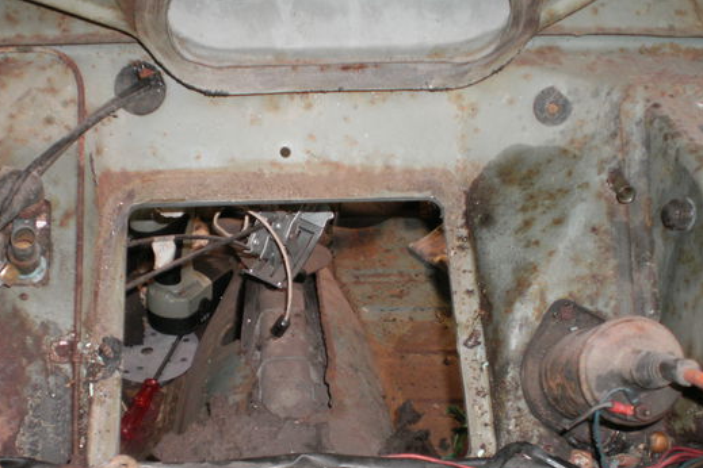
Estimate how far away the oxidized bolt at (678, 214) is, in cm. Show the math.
Edge pixels: (660, 214), (697, 214)
Actual span ≈ 2.5 cm
Span in the image = 697 − 660 = 37 px
Focal length ≈ 900 px
Distance = focal length × actual span ÷ span in the image = 900 × 2.5 ÷ 37 = 60.8 cm
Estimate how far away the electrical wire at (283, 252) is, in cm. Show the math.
Edge pixels: (256, 211), (281, 337)
Actual span ≈ 11.3 cm
Span in the image = √((281 − 256)² + (337 − 211)²) = 128 px
Distance = focal length × actual span ÷ span in the image = 900 × 11.3 ÷ 128 = 79.5 cm
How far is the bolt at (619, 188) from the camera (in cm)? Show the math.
Edge pixels: (609, 171), (632, 202)
Actual span ≈ 2.7 cm
Span in the image = √((632 − 609)² + (202 − 171)²) = 39 px
Distance = focal length × actual span ÷ span in the image = 900 × 2.7 ÷ 39 = 62.3 cm
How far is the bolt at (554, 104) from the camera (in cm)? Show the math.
Edge pixels: (532, 106), (572, 106)
Actual span ≈ 2.9 cm
Span in the image = 572 − 532 = 40 px
Distance = focal length × actual span ÷ span in the image = 900 × 2.9 ÷ 40 = 65.2 cm
